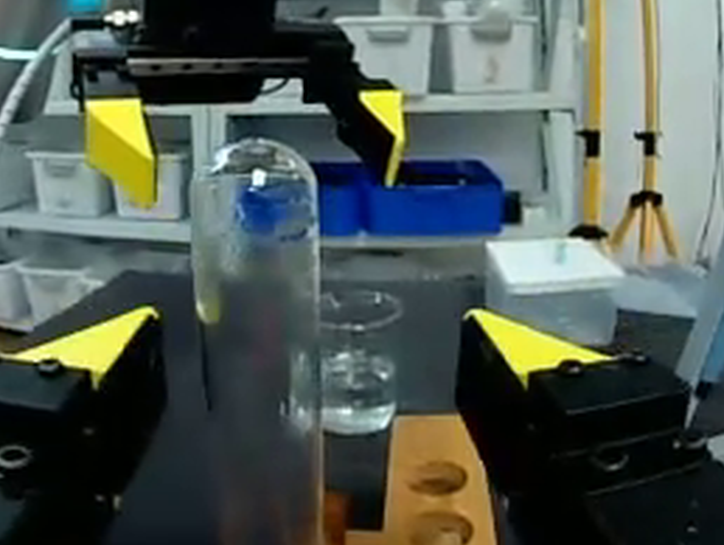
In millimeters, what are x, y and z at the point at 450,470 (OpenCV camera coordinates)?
(33, 75, 212)

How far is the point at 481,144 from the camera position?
7.420 ft

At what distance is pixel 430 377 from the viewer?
458mm

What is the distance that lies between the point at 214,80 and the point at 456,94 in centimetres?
155.2

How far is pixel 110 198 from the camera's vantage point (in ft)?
6.543

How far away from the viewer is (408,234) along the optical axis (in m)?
1.774

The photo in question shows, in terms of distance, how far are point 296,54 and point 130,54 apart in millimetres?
81

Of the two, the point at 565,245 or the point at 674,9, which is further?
the point at 674,9

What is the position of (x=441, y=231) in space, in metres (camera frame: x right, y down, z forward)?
(0.238, -0.118, 1.766)

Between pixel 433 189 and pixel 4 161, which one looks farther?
pixel 4 161

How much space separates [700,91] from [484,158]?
39.42 inches

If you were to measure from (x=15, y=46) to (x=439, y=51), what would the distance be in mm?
1560

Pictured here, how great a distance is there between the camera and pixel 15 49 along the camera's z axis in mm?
331

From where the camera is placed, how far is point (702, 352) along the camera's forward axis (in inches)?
10.04

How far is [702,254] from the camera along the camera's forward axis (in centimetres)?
233.3

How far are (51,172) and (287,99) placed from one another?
89.4 cm

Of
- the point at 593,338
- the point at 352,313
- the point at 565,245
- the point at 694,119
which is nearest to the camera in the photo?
the point at 352,313

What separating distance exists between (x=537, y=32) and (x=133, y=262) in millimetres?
1714

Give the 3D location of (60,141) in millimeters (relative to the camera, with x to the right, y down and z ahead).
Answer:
(-1309, -511, 2292)

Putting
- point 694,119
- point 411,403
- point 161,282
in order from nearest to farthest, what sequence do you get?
1. point 411,403
2. point 161,282
3. point 694,119

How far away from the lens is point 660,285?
21.40 inches

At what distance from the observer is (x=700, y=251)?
7.629 feet
